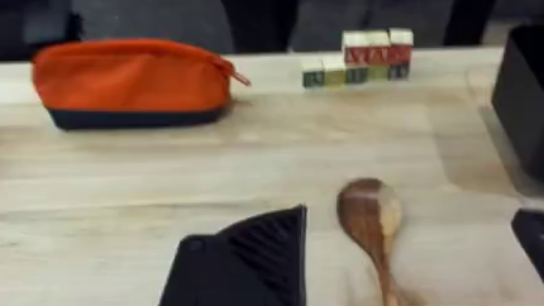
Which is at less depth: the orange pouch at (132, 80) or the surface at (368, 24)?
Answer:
The orange pouch at (132, 80).
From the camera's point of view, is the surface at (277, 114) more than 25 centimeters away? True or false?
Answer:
True.
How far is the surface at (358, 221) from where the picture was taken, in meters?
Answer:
0.470 meters.
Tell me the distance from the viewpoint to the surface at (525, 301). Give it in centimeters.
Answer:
41.3 centimeters.
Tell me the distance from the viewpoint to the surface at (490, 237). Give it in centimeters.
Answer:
46.2 centimeters.
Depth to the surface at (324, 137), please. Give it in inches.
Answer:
22.6 inches.
